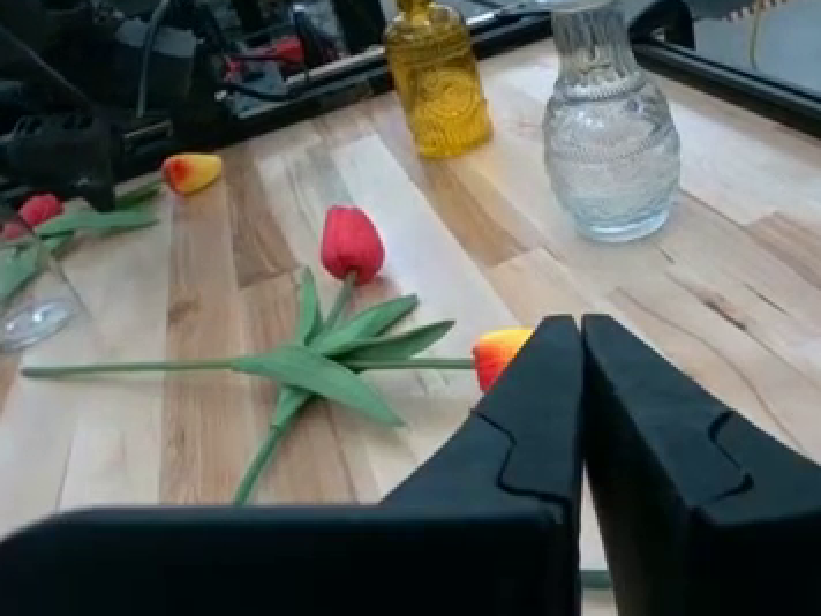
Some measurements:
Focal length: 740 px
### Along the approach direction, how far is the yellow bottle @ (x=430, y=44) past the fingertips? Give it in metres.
0.441m

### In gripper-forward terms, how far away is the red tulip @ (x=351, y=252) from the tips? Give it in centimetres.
28.0cm

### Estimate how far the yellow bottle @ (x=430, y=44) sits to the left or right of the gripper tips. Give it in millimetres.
left 68mm

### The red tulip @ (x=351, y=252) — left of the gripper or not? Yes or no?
yes

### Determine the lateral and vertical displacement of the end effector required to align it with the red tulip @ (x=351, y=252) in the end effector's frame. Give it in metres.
left 0.098m; down 0.102m

